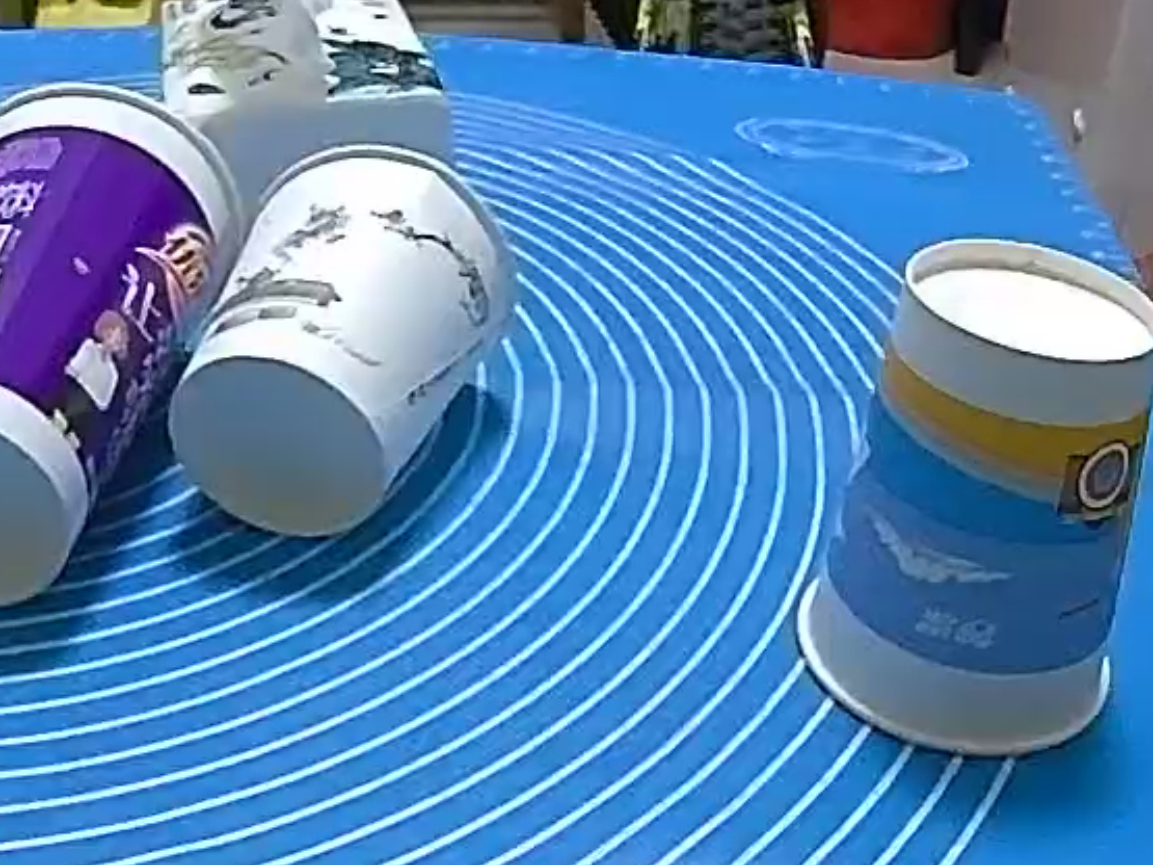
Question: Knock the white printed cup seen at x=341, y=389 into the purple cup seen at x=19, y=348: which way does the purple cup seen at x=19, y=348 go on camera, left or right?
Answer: left

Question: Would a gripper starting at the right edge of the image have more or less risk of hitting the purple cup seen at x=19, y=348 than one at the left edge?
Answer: less

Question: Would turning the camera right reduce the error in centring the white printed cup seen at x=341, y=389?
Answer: no

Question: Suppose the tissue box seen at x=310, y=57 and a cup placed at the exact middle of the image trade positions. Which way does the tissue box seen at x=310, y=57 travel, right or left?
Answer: right

